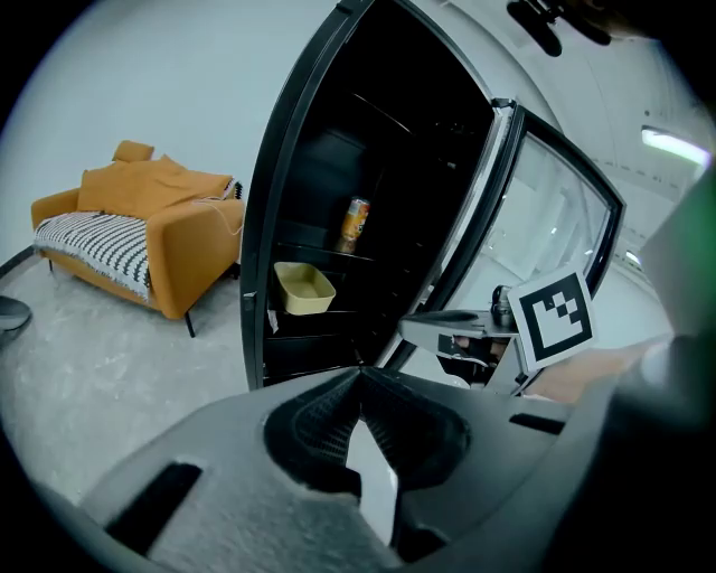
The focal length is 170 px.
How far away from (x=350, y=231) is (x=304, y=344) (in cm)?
39.4

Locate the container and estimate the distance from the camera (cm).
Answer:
(303, 287), 41.2 cm

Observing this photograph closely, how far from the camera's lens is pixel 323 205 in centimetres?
47.3

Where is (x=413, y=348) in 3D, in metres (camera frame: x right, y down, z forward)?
(0.142, 0.163, 0.403)

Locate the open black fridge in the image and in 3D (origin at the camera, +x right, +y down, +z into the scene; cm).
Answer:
(281,167), at (-7.9, -12.2, 14.5)

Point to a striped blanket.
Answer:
(134, 224)

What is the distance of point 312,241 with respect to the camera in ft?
1.642

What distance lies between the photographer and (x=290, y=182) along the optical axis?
0.400 m

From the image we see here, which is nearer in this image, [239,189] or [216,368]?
[216,368]

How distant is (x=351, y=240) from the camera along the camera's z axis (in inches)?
18.92

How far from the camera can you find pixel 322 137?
36.7 centimetres

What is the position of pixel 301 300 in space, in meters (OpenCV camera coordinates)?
(-0.106, 0.030, 0.311)

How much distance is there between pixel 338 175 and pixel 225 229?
652 millimetres

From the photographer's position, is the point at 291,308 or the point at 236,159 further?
the point at 236,159

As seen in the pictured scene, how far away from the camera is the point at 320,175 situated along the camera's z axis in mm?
423

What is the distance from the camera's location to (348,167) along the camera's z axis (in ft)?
1.444

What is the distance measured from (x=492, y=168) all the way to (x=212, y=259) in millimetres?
1029

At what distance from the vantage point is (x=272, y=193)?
0.511 feet

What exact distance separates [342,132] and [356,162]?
0.315ft
